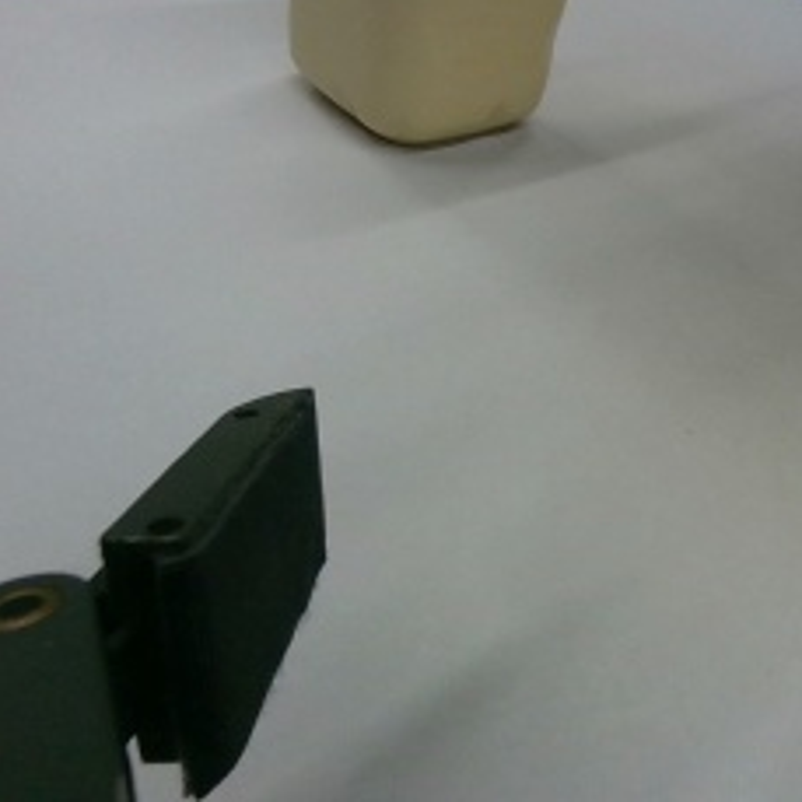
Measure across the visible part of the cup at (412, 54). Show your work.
Real span ≈ 9.9 cm
Endpoints: (292, 54), (551, 54)
Apparent span = 551 - 292 = 259 px
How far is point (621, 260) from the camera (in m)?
0.259
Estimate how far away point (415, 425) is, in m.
0.186
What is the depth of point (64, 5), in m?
0.323
